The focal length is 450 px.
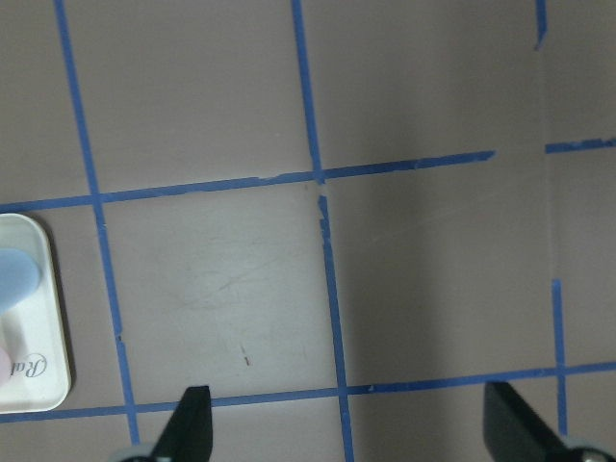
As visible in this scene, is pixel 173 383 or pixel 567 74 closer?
pixel 567 74

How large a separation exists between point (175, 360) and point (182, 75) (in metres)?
0.311

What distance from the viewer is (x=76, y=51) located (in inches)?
18.26

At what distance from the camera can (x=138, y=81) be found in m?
0.466

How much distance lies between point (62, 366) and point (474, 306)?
0.464m

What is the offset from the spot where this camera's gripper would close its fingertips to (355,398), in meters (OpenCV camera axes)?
(0.037, 0.131, 0.341)

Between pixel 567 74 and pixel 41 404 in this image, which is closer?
pixel 567 74

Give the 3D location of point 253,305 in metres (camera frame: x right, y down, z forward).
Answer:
(-0.065, 0.083, 0.492)

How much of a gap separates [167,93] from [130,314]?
0.244 meters

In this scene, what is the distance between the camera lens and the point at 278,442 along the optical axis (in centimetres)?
51.0

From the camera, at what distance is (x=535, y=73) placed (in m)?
0.455

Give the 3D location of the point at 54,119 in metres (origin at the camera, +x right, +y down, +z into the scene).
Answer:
(-0.275, -0.118, 0.473)

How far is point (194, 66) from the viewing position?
46.3 cm

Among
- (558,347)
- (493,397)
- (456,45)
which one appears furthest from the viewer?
(558,347)

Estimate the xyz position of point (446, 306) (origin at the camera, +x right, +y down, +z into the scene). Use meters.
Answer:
(0.146, 0.083, 0.486)

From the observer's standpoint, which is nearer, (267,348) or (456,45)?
(456,45)

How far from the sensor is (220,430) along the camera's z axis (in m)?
0.510

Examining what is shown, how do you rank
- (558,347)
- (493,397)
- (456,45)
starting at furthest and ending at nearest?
(558,347), (456,45), (493,397)

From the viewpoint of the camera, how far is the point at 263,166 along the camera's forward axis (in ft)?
1.553

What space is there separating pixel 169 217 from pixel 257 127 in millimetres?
135

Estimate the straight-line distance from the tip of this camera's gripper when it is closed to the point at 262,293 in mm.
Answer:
336

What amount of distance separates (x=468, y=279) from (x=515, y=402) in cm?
37.0

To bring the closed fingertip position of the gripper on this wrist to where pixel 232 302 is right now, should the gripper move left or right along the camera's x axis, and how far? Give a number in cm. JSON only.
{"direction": "left", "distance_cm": 10.0}

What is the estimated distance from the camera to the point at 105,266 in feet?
1.610

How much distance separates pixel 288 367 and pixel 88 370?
0.228 meters

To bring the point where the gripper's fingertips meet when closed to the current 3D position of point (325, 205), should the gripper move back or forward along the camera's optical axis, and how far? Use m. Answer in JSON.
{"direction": "forward", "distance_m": 0.316}

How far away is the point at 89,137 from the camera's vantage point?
1.556 feet
